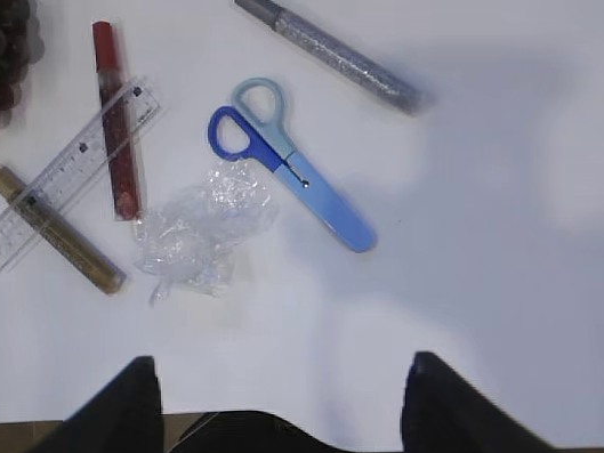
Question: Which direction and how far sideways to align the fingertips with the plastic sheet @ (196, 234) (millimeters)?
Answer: 44 millimetres to the left.

